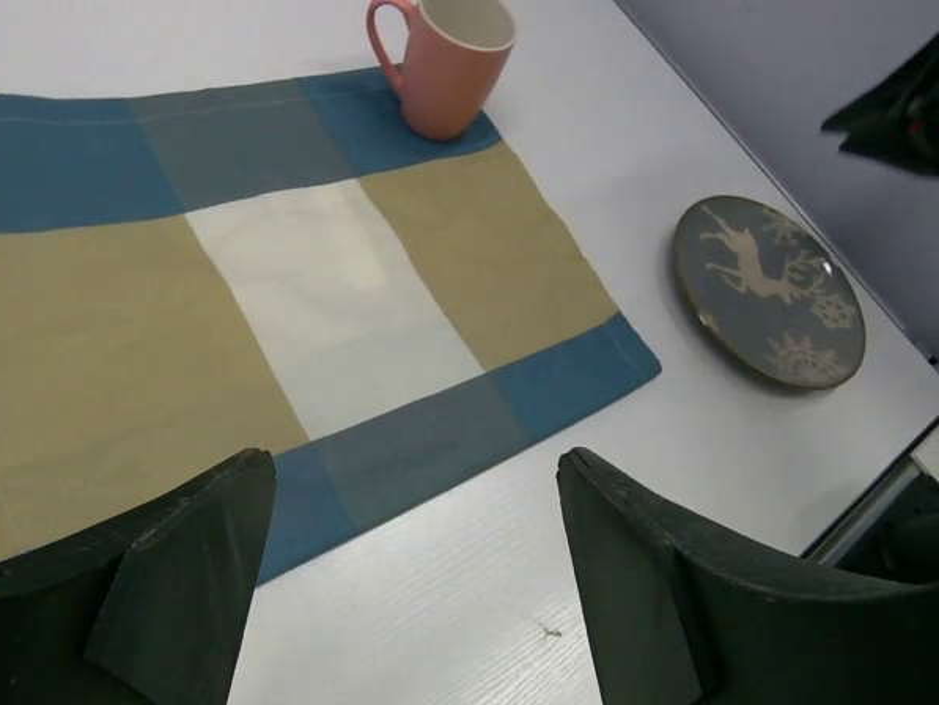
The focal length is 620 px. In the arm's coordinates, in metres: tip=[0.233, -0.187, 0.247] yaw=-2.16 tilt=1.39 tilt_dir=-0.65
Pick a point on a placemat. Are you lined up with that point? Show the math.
Placemat: pixel (186, 279)
Spot straight below the gripper: (311, 605)
Gap right in the image ≈ -0.101 m
Gap up in the image ≈ 0.200 m
Image right, in the arm's axes = (cos(yaw), sin(yaw)) = (cos(-2.16), sin(-2.16)) = (-0.556, -0.831)
Image up, in the arm's axes = (-sin(yaw), cos(yaw)) = (0.831, -0.556)
Move = gap right × image right + gap up × image up = -0.101 × (-0.556, -0.831) + 0.200 × (0.831, -0.556) = (0.222, -0.027) m
Goal = tip + move = (0.233, -0.187) + (0.222, -0.027) = (0.455, -0.214) m
Distance to move = √(0.222² + (-0.027)²) = 0.224 m
Lined up (within 0.02 m)? 0.224 ≥ 0.02, so no
